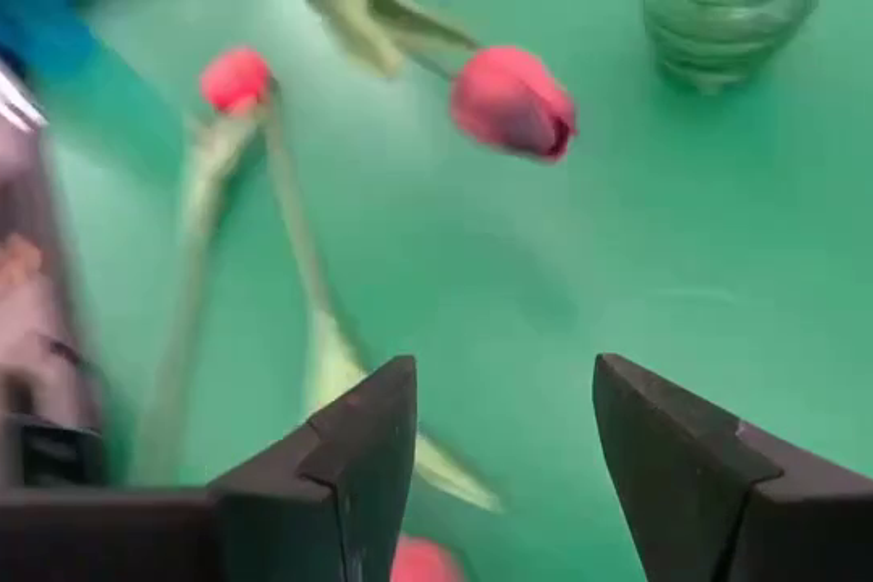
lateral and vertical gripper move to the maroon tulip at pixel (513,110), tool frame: right: 0.5cm; up: 4.9cm
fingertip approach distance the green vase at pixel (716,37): 15.6cm
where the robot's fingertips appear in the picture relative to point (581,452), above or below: above
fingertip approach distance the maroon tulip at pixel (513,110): 7.7cm
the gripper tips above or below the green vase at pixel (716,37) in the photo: below
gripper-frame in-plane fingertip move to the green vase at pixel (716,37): right: 10.1cm; up: 7.7cm
